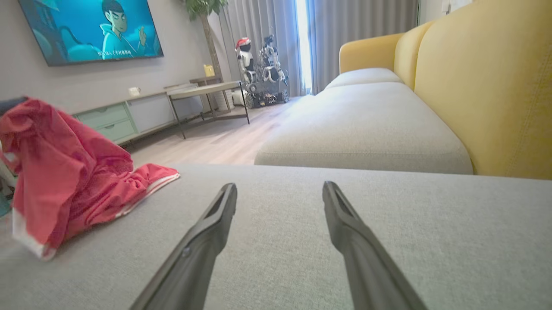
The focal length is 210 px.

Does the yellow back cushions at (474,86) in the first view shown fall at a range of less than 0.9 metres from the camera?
yes
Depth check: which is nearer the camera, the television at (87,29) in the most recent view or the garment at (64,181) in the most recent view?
the garment
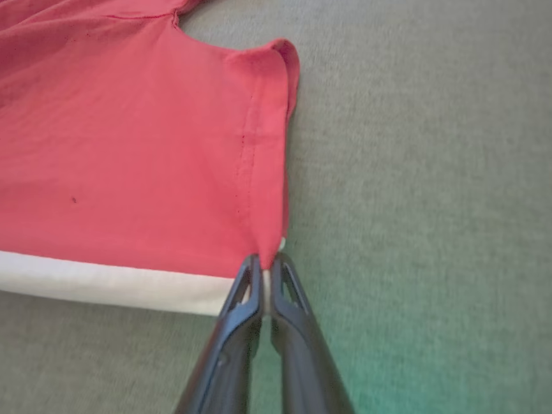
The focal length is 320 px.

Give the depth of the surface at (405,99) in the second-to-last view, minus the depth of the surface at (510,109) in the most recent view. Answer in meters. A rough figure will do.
0.69 metres
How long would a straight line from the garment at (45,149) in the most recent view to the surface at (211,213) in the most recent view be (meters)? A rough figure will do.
approx. 0.11 metres
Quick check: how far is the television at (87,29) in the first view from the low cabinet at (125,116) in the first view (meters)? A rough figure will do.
approx. 0.84 metres
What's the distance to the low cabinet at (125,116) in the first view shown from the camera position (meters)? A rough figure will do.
approx. 1.98 metres
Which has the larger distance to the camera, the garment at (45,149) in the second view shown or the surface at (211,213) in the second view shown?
the garment at (45,149) in the second view shown
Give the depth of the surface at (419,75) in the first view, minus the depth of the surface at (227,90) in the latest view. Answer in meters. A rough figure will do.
0.95 metres
